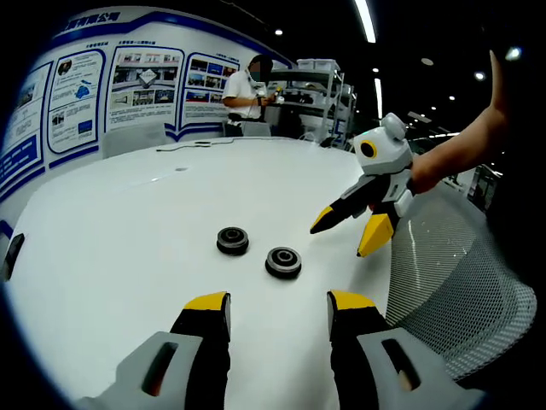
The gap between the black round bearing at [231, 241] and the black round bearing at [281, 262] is 1.4 inches.
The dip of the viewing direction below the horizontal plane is 27°.
